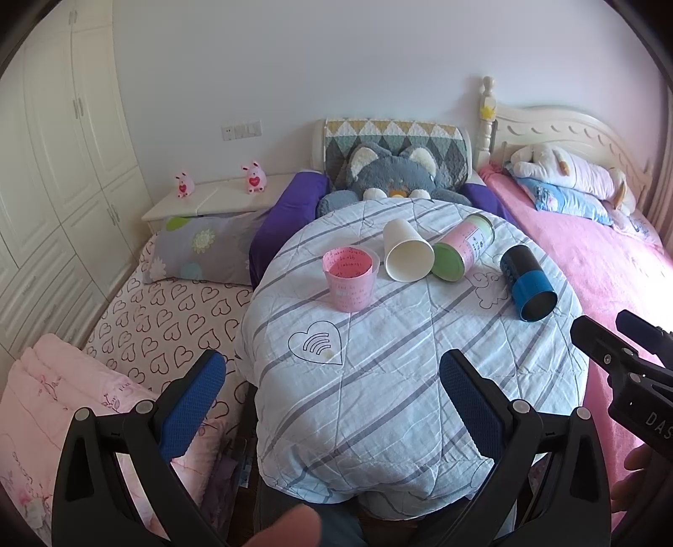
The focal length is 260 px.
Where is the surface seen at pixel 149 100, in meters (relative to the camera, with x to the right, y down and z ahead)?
(-1.198, -1.165, 1.089)

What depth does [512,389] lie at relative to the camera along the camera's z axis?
8.91 inches

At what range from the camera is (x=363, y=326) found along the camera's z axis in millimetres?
321

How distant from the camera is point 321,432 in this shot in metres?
0.233

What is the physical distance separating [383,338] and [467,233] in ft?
0.675

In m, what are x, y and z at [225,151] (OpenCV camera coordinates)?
(-0.634, -0.752, 1.334)

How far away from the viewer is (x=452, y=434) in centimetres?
20.7

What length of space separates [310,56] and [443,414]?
1.438 meters

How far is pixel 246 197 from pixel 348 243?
95.6cm

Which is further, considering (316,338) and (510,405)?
(316,338)

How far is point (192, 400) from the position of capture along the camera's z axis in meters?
0.076

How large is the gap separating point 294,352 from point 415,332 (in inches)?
5.95

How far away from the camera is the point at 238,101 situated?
1.123m

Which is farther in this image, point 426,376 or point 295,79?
point 295,79

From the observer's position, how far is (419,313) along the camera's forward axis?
33.0cm

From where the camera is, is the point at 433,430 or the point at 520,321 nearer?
the point at 433,430

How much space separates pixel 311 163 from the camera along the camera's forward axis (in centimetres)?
114.0

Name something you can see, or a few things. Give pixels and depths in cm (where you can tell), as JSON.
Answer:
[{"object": "grey cat plush", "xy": [393, 177], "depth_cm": 96.4}, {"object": "pink cup", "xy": [350, 278]}, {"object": "striped quilt", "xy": [378, 362], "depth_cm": 28.2}, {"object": "black-and-blue cup", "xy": [528, 282], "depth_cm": 28.3}, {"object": "heart-print mattress", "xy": [168, 316], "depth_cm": 91.8}, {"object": "pink-and-green can", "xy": [462, 250], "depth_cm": 33.2}]
